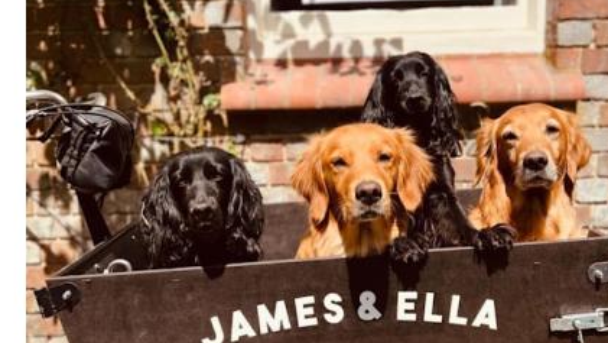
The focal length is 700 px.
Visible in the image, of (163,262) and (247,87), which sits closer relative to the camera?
(163,262)

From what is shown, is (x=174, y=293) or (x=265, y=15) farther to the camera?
(x=265, y=15)

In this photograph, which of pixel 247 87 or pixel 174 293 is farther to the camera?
pixel 247 87

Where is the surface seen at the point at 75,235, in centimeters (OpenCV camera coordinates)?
(-100, 28, 312)

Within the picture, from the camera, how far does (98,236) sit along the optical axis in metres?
2.04

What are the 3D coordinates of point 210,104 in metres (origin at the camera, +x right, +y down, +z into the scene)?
(-0.40, -0.28, 2.98)

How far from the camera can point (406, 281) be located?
1.53m

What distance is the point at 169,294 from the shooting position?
154 centimetres

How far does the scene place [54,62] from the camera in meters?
2.99

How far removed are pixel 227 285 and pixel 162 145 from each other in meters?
1.58

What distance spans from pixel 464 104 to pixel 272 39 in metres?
0.92

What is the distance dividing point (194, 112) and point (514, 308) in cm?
181

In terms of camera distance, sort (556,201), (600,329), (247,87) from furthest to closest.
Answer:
(247,87)
(556,201)
(600,329)

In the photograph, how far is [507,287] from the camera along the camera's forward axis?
1.53 metres

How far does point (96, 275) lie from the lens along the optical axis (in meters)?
1.51

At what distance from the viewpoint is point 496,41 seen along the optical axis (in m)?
3.13

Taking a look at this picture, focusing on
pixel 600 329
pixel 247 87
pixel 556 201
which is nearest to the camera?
pixel 600 329

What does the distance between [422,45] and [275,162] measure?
0.85 metres

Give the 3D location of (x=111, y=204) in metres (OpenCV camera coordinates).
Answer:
(-0.83, 0.14, 3.05)

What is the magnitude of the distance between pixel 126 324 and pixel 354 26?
6.54 ft

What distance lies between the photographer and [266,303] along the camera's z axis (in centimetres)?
154

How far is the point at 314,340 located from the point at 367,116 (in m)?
0.65

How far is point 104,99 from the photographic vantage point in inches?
117
